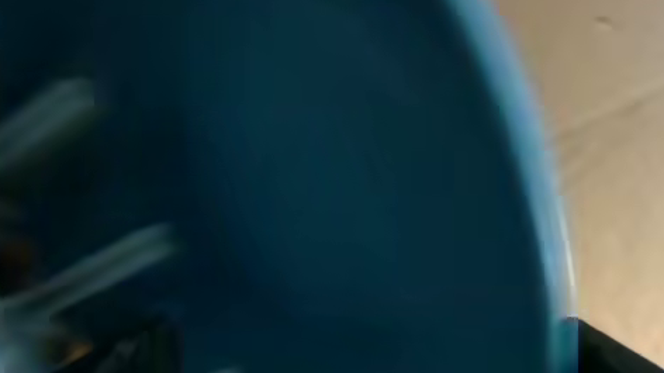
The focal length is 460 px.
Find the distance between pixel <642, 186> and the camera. Roughly 24.5 in.
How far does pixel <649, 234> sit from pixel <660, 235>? Roughly 0.6 in.
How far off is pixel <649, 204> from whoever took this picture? Roughly 24.5 in.
